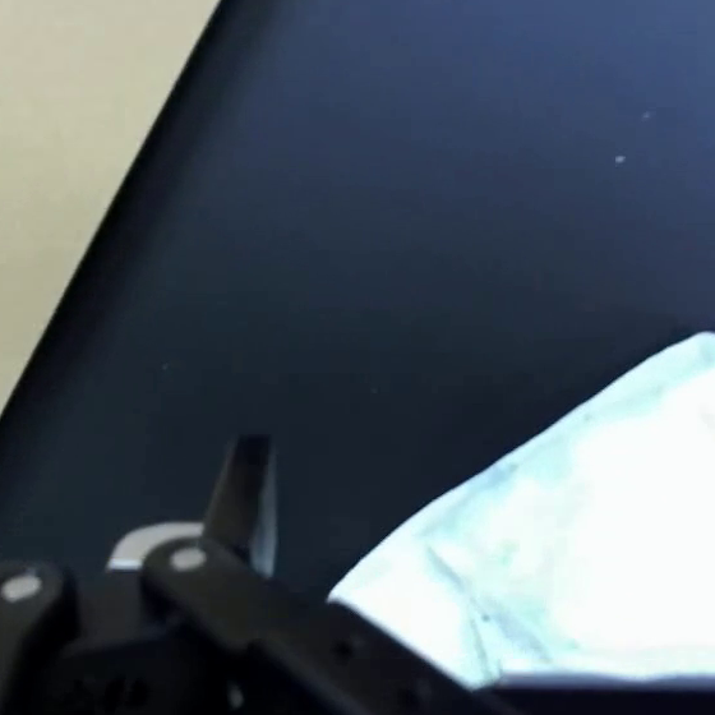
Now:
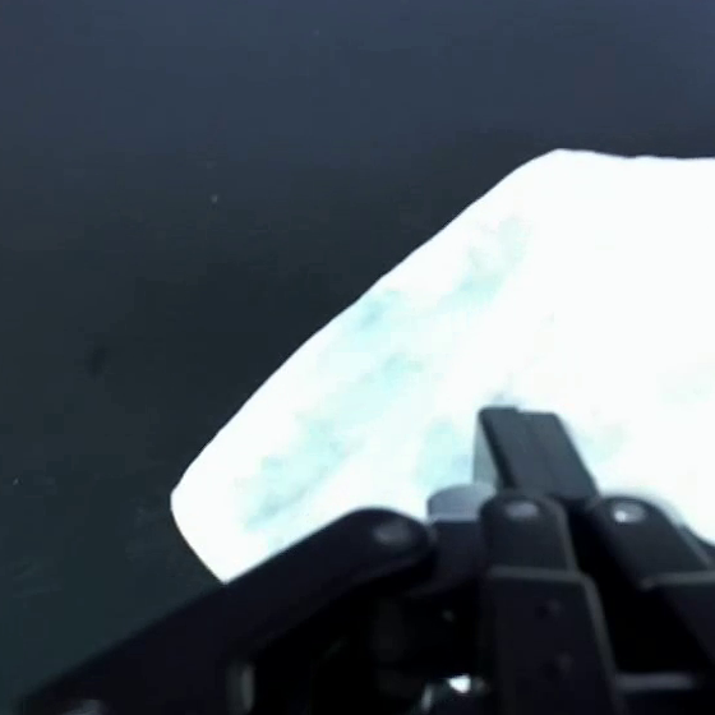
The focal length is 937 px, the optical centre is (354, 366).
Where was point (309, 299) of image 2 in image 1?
[439, 471]
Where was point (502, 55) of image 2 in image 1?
[605, 309]
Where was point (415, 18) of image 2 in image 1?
[542, 277]
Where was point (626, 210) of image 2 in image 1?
[692, 428]
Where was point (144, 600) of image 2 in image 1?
hidden
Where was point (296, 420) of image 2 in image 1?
[423, 565]
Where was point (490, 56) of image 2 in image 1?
[596, 309]
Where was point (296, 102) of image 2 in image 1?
[446, 328]
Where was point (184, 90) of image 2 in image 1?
[361, 311]
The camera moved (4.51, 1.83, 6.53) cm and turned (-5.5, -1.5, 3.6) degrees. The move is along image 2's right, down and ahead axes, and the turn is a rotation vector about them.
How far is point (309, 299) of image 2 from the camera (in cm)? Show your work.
In image 1: (439, 471)
Lens distortion: small
Without the rotation = (439, 471) rotated by (5.5, 1.5, -3.6) degrees = (467, 375)
Parallax in x = 467 - 309 = 158 px
Pixels from centre = 467 - 354 = 113 px
Depth = (focal length * move right - pixels from centre * move ahead) / parallax = (937 * 4.51 - 113 * 6.53) / 158 = (4225.87 - 737.89) / 158 = 3487.98 / 158 = 22.1 cm
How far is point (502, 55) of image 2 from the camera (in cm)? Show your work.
In image 1: (605, 309)
Lens distortion: small
Without the rotation = (605, 309) rotated by (5.5, 1.5, -3.6) degrees = (627, 200)
Parallax in y = 200 - 55 = 145 px
Pixels from centre = 200 - 366 = -166 px
Depth = (focal length * move down - pixels from centre * move ahead) / parallax = (937 * 1.83 - (-166) * 6.53) / 145 = (1714.71 - (-1083.98)) / 145 = 2798.69 / 145 = 19.3 cm
